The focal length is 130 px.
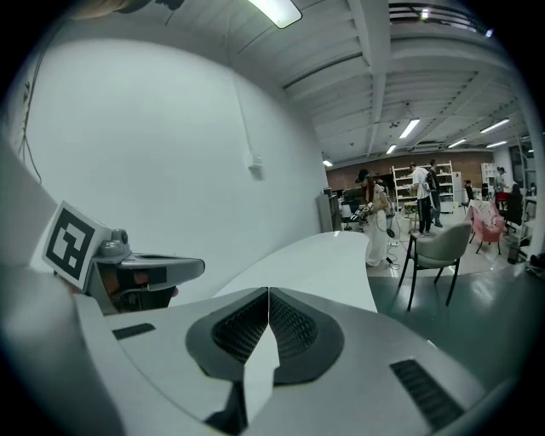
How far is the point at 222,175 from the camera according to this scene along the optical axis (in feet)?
1.910

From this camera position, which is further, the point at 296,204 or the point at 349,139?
the point at 349,139

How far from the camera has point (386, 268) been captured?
1547 millimetres

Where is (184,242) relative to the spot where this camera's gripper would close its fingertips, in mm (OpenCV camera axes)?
(-313, 13, 330)

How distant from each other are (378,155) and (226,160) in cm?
630.3

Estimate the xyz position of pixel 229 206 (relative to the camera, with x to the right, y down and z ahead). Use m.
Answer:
(-0.191, -0.089, 0.607)

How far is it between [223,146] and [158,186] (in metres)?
0.378

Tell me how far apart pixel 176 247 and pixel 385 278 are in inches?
76.24

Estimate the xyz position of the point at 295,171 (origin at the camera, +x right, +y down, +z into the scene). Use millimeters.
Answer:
(249, -511, 1171)

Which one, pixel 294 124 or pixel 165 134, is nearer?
pixel 165 134

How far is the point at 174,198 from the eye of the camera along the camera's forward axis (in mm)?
416

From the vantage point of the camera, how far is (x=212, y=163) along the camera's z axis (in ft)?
1.771

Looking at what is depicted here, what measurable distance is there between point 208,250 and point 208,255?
1.8cm

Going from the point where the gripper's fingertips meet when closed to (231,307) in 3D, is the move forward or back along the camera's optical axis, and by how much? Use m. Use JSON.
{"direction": "back", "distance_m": 0.032}

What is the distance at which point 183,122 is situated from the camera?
419 millimetres

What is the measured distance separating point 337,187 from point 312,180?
13.500ft

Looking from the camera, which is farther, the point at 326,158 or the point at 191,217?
the point at 326,158

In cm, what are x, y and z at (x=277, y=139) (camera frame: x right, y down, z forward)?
(6.9, -72.7, 97.7)

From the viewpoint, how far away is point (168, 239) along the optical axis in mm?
392

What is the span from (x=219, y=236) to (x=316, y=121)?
2960 mm

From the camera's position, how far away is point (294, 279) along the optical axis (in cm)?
49.4

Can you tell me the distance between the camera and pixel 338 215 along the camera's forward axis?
6.656ft

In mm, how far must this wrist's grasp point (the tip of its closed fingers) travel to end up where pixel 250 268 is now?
590

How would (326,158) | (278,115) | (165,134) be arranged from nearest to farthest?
(165,134) → (278,115) → (326,158)

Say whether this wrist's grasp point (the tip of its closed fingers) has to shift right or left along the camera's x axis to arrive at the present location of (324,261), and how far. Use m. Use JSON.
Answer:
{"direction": "right", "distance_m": 0.274}

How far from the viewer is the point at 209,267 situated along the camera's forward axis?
508 millimetres

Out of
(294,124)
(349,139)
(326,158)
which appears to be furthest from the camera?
(326,158)
